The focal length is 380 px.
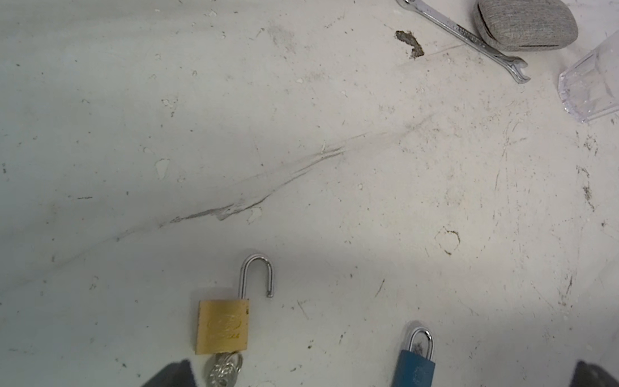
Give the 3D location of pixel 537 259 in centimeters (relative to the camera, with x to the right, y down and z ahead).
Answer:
(20.7, 5.7, 31.7)

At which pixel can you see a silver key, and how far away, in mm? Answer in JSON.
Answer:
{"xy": [223, 374], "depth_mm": 217}

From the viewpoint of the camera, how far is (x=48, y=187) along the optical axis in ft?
0.710

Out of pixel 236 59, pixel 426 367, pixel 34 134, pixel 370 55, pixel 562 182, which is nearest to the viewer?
pixel 34 134

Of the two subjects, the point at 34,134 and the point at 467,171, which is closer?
the point at 34,134

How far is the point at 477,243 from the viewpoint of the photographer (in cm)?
29.8

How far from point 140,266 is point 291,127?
11.6cm

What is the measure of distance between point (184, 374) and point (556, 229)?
35.8cm

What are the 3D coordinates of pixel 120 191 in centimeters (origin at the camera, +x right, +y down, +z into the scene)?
(-9.5, -0.2, 22.6)

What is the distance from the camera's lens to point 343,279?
253 mm

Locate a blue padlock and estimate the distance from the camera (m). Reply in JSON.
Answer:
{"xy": [414, 375], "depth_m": 0.240}

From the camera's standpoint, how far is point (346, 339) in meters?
0.243

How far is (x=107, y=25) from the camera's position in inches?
9.68

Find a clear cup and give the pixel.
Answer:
(618, 71)

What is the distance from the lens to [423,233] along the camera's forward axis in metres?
0.282

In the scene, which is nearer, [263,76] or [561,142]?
[263,76]

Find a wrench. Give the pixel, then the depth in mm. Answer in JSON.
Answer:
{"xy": [460, 32], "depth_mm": 355}

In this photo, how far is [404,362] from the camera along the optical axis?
0.798ft

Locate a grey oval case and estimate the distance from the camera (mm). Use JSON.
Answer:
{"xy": [528, 18], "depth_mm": 351}

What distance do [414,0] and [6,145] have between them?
1.006ft

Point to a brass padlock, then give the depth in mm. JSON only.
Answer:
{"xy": [222, 327], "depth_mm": 214}

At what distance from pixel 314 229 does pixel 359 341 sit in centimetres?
7.2

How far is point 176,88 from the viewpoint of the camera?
249 millimetres
